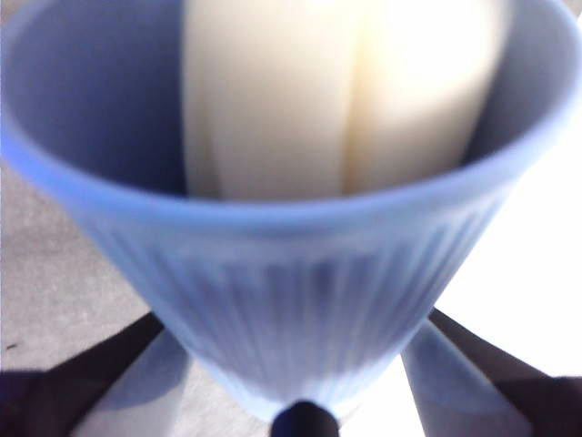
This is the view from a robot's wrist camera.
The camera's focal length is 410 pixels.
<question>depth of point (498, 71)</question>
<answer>0.082 meters</answer>
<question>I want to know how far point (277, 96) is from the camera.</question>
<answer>0.116 meters</answer>
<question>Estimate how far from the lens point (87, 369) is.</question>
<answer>0.080 meters</answer>
